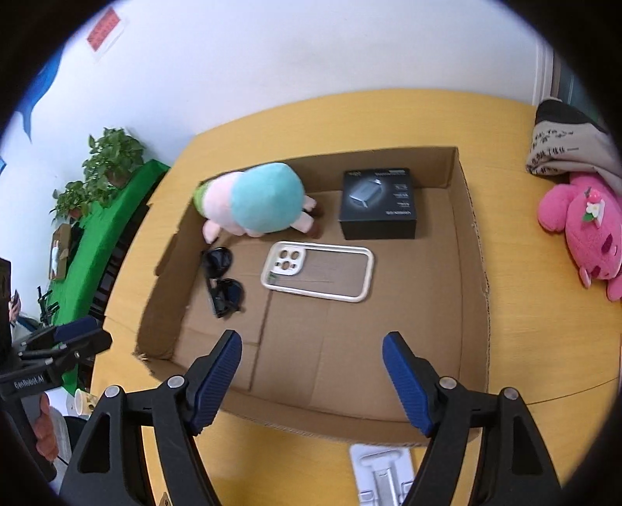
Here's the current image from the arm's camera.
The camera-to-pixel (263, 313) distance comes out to 32.1 cm.
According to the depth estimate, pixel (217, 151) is 63.7 cm from the camera.
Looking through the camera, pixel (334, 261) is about 32.3 cm away.
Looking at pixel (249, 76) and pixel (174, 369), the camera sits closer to pixel (174, 369).
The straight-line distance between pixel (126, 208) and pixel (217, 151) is 61.7 cm.
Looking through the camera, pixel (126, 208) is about 84.4 cm away.
